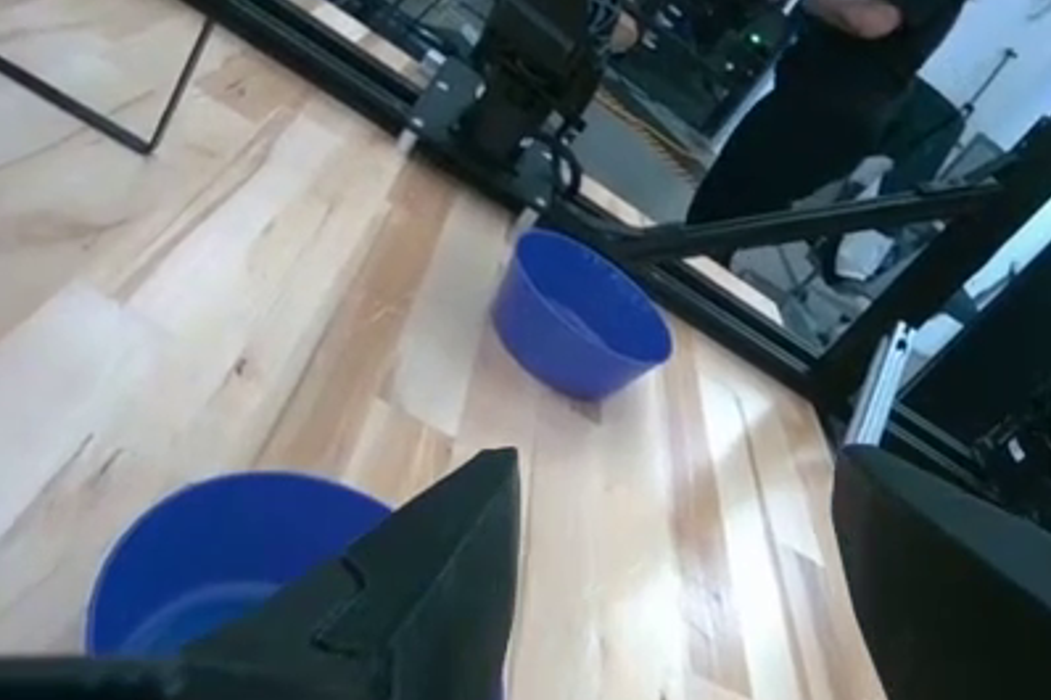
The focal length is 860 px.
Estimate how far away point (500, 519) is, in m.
0.089
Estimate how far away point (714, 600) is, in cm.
46.3
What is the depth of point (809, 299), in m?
3.388
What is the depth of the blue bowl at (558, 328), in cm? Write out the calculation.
Actual size ≈ 10.5 cm
Edges: (507, 267), (641, 375)
Size in the image = √((641 - 507)² + (375 - 267)²) = 172 px
Distance from the camera = focal length × actual size / size in the image = 860 × 10.5 / 172 = 52.5 cm
